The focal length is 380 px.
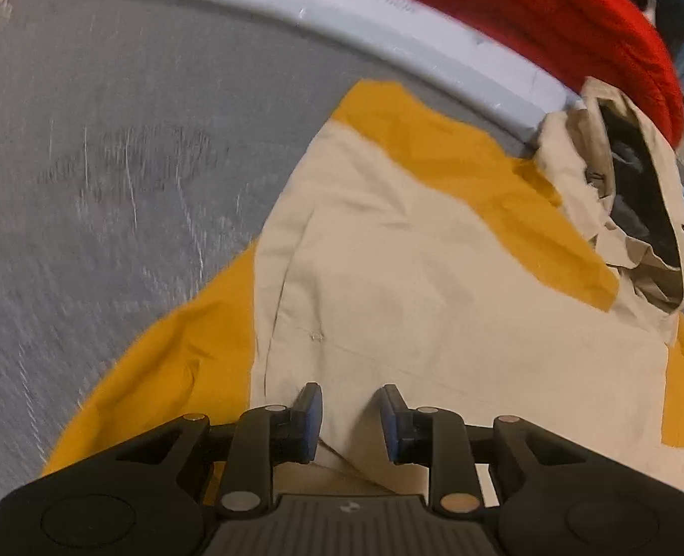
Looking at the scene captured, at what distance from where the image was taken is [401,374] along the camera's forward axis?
0.593 feet

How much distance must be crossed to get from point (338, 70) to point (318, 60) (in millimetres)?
27

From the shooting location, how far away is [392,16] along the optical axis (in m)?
0.385

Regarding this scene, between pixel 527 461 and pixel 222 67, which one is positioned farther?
pixel 222 67

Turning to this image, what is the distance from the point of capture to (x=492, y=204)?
0.254 meters

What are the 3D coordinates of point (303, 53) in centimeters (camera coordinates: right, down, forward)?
(-4.2, -23.9, 34.0)

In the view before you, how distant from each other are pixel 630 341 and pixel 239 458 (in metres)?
0.333

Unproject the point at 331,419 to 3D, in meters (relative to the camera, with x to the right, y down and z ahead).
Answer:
(-0.005, 0.064, 0.159)

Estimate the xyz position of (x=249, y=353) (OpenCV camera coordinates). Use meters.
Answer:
(-0.045, 0.037, 0.174)

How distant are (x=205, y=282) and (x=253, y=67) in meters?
0.227

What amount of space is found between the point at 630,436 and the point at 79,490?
0.341 metres

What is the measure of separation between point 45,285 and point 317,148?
199mm

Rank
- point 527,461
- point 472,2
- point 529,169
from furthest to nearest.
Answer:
point 472,2, point 529,169, point 527,461

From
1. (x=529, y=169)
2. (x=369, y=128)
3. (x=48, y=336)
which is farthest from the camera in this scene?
(x=529, y=169)

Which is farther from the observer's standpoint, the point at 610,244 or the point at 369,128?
the point at 610,244

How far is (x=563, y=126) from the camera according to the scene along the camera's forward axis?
358 millimetres

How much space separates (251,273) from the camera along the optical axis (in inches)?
7.77

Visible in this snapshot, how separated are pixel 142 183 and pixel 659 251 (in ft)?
1.629

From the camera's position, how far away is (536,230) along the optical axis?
0.843 ft

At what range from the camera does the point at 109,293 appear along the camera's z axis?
18.1 centimetres

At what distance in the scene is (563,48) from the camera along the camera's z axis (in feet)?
1.345

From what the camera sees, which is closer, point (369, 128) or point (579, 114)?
point (369, 128)

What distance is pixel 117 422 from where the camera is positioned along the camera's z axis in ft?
0.474
